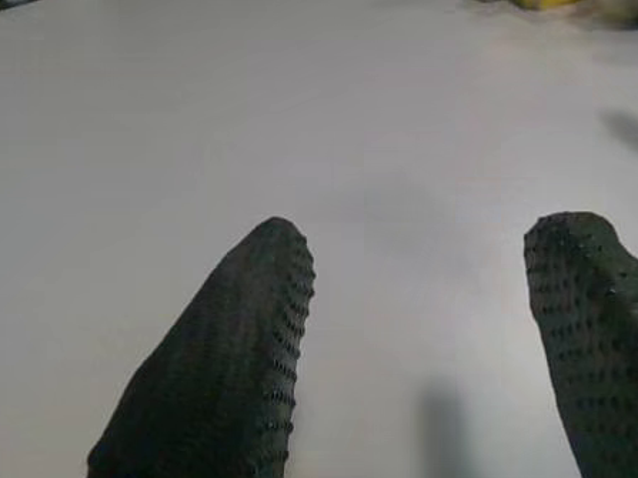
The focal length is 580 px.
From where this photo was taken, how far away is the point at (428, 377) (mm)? About 187 mm.
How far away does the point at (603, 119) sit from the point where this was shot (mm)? 291 mm.
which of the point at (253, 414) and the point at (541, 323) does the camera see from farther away The point at (541, 323), by depth.
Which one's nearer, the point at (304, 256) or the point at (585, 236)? The point at (585, 236), it seems.
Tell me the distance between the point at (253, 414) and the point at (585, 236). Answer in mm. Just about 51 mm.
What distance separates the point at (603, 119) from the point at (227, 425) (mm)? Close to 288 mm.
